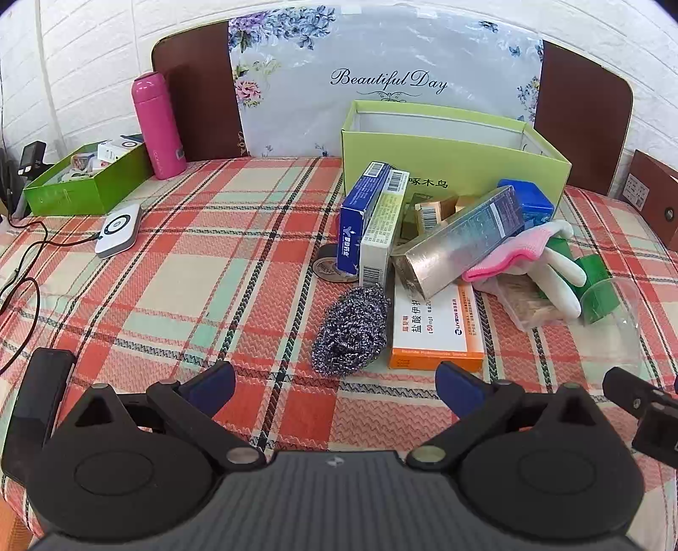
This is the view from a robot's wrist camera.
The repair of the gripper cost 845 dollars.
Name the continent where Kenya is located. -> Africa
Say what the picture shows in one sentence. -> The picture shows a plaid-covered table cluttered with small boxes and household items, seen from just behind a black robotic gripper.
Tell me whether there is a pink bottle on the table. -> Yes, there is a pink bottle on the table.
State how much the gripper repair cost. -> 845 dollars
Distance of the steel wool scrubber at [352, 331] from the lens? Reply in plain English. -> The steel wool scrubber at [352, 331] appears at a camera distance of 20.0 centimeters.
Depth estimate for the pink bottle at [159, 124], please. Reply in plain English. -> Seen from the camera, the pink bottle at [159, 124] lies at a depth of 41.1 centimeters.
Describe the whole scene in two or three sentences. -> A table with a red, cream and green plaid cloth holds a pile of small boxes, a glove and a steel wool scrubber in front of a light green box. A pink bottle, a green box and some black cables are on the left, and a flowered sheet stands against a white brick wall behind. Black gripper parts are visible along the bottom of the view.
Which is at less depth: the silver box at [458, 240] or the flowered board at [380, 75]? Reply in plain English. -> Of the silver box at [458, 240] and the flowered board at [380, 75], nearest the camera position is the silver box.
camera to the blue box at [359, 217] distance pls
Reply in plain English. -> The estimated depth of the blue box at [359, 217] from the camera is 20.7 centimeters.
